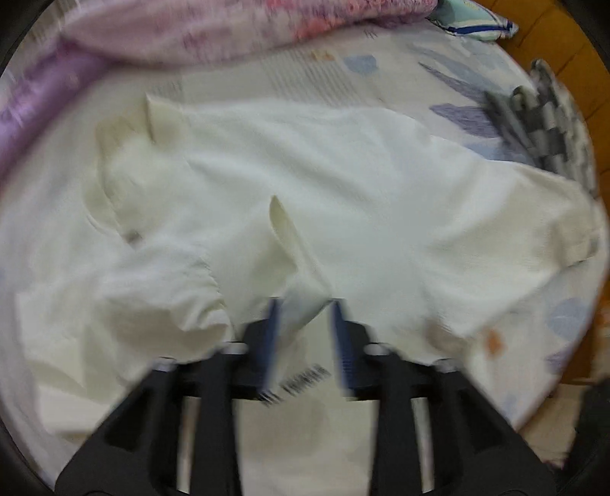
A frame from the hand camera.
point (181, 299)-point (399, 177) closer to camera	point (181, 299)
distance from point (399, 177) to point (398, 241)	0.065 metres
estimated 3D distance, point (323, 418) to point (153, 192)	0.268 metres
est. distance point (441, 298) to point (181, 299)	0.223 metres
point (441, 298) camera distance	0.178 metres
